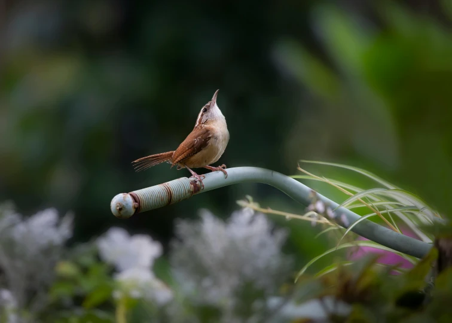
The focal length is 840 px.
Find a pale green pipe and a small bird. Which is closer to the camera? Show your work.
Pale green pipe: pixel (260, 176), depth ≈ 84.2 cm
Small bird: pixel (197, 145), depth ≈ 104.0 cm
Compare the depths: 84.2 < 104.0
Answer: pale green pipe
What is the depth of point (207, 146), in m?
1.035
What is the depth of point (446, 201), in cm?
83.0
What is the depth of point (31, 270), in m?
1.061
